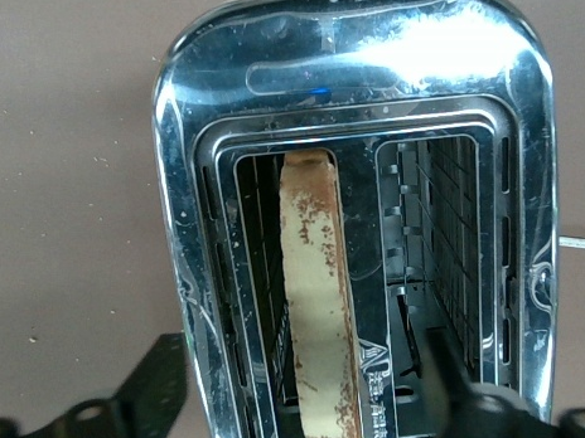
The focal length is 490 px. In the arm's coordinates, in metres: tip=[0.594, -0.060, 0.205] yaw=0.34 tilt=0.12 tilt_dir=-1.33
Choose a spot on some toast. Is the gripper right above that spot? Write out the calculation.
Toast: at (314, 295)
Going straight down, the gripper lands at: (305, 332)
Gap right in the picture ≈ 0.004 m
Gap up in the picture ≈ 0.014 m
Picture right, in the arm's axes = (cos(yaw), sin(yaw)) = (cos(0.34), sin(0.34)) = (0.943, 0.333)
Picture up, in the arm's axes = (-sin(yaw), cos(yaw)) = (-0.333, 0.943)
Move = gap right × picture right + gap up × picture up = 0.004 × (0.943, 0.333) + 0.014 × (-0.333, 0.943) = (-0.001, 0.015) m
New position = tip + move = (0.594, -0.060) + (-0.001, 0.015) = (0.593, -0.045) m
Distance to move = √((-0.001)² + 0.015²) = 0.015 m
Lined up (within 0.02 m)? 0.015 < 0.02, so yes
